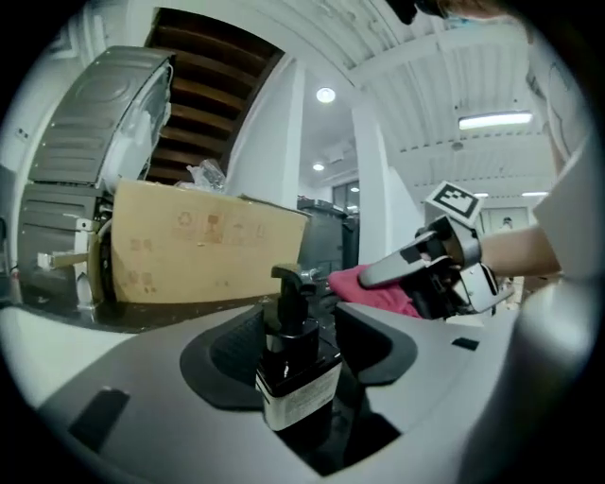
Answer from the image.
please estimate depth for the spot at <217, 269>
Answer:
About 31.2 cm.
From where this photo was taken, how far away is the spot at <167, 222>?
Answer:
About 23.4 cm.
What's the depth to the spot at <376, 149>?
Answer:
About 112.5 cm.
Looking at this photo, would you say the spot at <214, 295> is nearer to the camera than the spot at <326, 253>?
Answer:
Yep.
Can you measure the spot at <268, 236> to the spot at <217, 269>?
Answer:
About 15.8 cm.
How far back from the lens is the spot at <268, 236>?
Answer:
About 38.8 cm.
